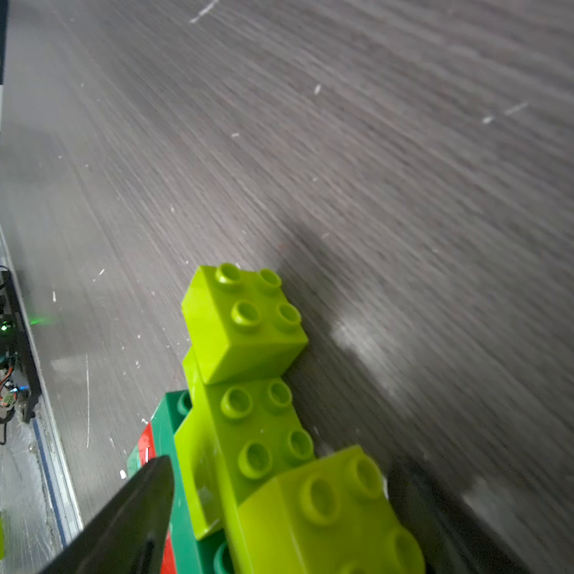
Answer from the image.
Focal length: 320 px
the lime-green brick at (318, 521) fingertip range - 31 millimetres
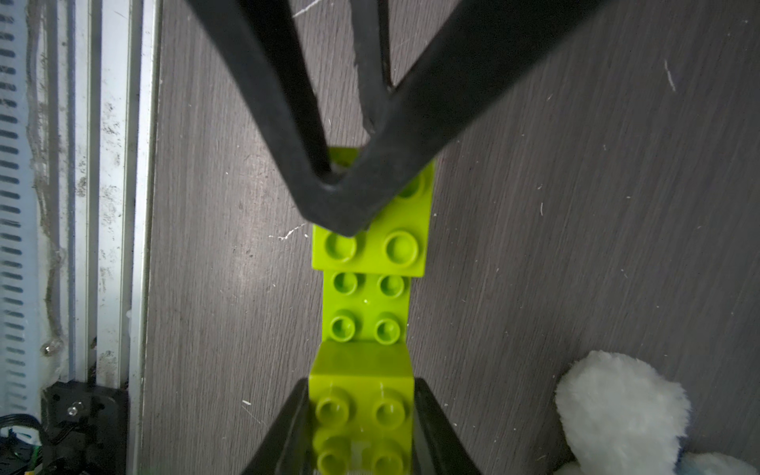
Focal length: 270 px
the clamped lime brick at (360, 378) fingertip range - 20 millimetres
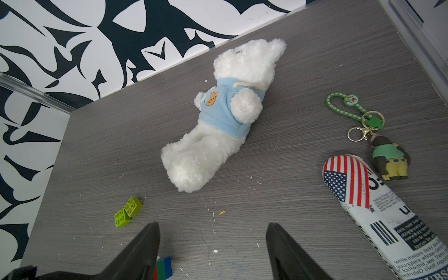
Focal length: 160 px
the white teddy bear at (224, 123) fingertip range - 198 millimetres
